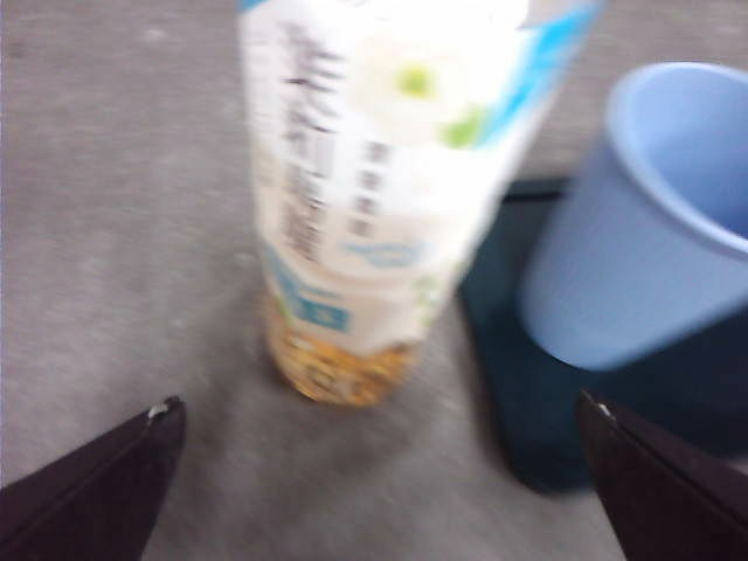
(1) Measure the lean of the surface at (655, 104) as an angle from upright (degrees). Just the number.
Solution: 13
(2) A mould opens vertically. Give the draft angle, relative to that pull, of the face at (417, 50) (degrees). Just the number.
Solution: 12
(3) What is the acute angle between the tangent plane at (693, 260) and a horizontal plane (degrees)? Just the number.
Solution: 83
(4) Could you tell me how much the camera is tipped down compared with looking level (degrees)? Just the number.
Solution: 57
